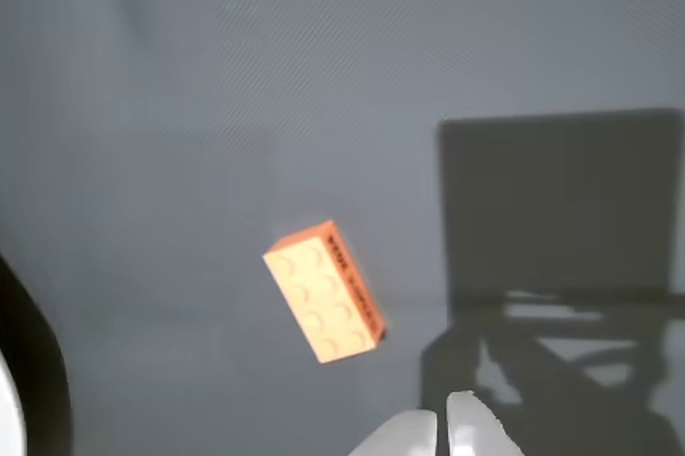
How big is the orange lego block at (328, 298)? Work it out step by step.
Actual size ≈ 3.7 cm
Opposite edges: (296, 234), (355, 352)
Size in pixels = sqrt((355 - 296)^2 + (352 - 234)^2) = 132 px
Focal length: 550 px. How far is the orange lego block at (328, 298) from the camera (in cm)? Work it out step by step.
Distance from the camera = focal length * actual size / size in pixels = 550 * 3.7 / 132 = 15.4 cm
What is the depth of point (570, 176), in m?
0.131
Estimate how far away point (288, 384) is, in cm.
17.6
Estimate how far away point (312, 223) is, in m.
0.153
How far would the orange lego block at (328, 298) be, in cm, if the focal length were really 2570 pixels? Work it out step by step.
Distance from the camera = focal length * actual size / size in pixels = 2570 * 3.7 / 132 = 72.0 cm
